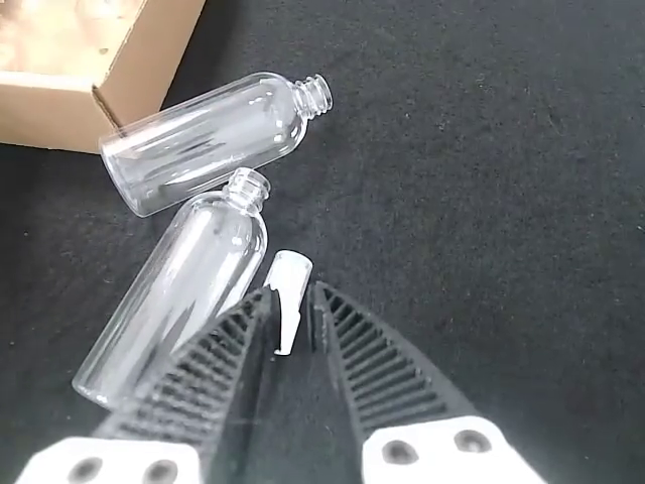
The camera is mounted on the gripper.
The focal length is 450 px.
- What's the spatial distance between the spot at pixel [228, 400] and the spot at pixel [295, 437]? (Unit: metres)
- Just about 0.100 metres.
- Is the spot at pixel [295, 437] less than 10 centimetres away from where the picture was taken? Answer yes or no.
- no
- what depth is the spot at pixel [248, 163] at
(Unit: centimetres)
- I'd estimate 21.8 centimetres.
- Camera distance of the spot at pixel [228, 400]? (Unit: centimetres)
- I'd say 9.4 centimetres.
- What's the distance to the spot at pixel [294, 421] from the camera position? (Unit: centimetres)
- It's about 18.6 centimetres away.
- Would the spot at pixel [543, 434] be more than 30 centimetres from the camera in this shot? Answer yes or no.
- no
